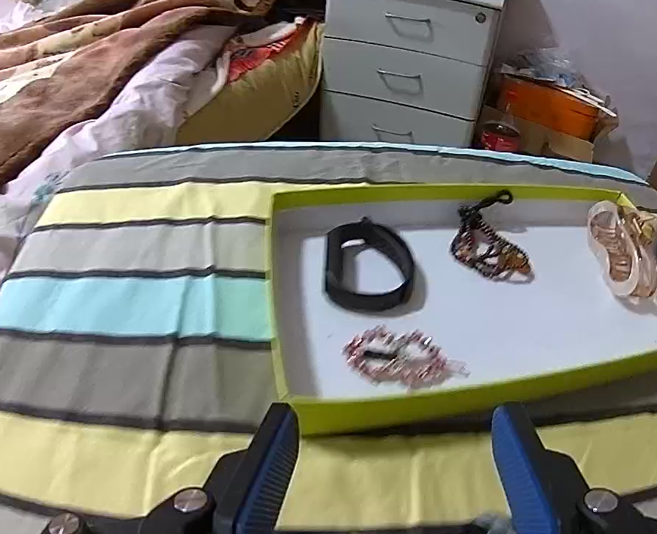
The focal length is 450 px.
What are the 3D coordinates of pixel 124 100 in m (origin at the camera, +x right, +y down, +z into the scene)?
(-0.310, -0.248, 0.594)

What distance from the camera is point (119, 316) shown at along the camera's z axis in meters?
0.247

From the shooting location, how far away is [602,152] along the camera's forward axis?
1.270 meters

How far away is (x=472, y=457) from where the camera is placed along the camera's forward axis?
190 mm

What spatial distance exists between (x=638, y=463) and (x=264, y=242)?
26.2 centimetres

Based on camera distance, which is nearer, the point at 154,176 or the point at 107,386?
the point at 107,386

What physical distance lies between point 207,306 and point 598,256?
0.902 feet

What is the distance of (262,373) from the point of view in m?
0.223

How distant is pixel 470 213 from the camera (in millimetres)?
296

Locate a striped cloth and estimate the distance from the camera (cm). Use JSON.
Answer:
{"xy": [122, 305], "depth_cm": 25.4}

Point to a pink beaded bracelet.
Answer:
(404, 360)

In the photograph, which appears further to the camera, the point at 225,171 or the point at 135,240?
the point at 225,171

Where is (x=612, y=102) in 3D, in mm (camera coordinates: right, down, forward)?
(878, -545, 1157)

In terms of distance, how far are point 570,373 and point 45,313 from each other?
306 mm

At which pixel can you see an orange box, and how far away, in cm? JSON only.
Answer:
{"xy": [554, 104], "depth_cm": 105.7}

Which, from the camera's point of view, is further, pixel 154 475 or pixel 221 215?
pixel 221 215

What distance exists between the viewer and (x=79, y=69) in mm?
737

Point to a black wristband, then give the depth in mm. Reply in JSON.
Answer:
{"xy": [369, 269], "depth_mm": 277}

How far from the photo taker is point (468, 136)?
100.7 centimetres

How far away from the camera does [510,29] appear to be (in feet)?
3.770

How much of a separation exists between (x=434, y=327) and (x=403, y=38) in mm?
862
